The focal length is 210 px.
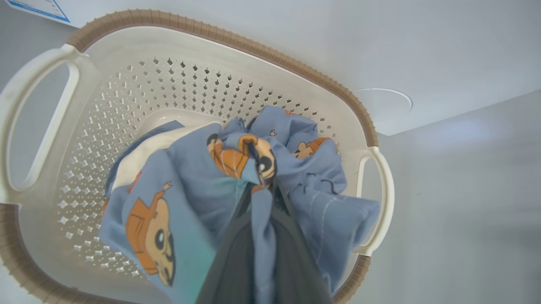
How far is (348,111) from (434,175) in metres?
0.361

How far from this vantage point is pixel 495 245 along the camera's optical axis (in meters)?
0.471

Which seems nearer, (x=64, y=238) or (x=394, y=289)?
(x=64, y=238)

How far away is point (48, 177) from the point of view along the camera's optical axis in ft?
0.468

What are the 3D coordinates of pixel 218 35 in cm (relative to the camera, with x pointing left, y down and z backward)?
(4.5, -10.1, -18.3)

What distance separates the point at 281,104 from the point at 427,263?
1.396 feet

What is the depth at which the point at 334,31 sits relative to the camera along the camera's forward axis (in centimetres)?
19.4

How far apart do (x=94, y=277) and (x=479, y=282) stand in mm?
706

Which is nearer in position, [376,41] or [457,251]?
[376,41]

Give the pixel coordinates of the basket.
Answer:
[177, 80]

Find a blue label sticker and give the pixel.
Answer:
[38, 9]

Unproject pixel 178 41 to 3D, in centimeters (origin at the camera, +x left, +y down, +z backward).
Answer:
(8.2, -9.7, -18.5)

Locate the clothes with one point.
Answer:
[198, 169]

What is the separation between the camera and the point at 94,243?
184 mm

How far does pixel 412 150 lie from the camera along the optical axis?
0.428m

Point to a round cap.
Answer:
(382, 106)

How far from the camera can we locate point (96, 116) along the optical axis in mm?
190

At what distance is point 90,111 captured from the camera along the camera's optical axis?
0.593ft

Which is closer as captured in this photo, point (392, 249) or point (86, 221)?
point (86, 221)

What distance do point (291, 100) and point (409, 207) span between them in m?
0.338

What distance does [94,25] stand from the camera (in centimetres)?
14.6
